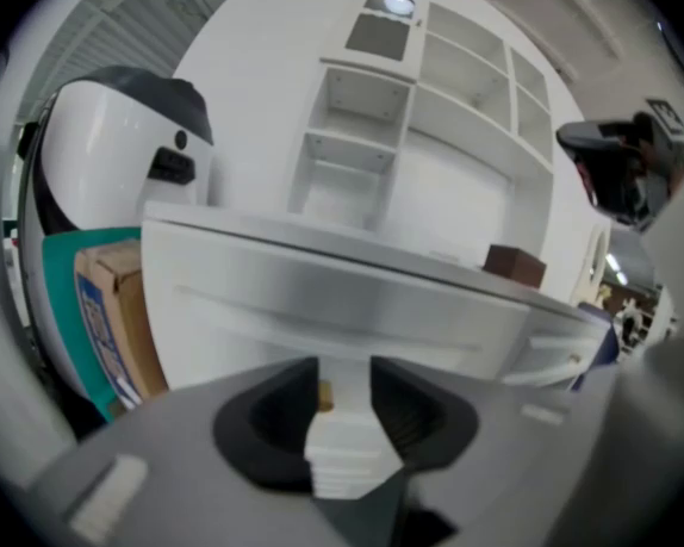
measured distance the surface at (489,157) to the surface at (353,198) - 639 mm.
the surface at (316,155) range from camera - 554 mm.
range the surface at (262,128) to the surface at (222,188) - 302 mm.
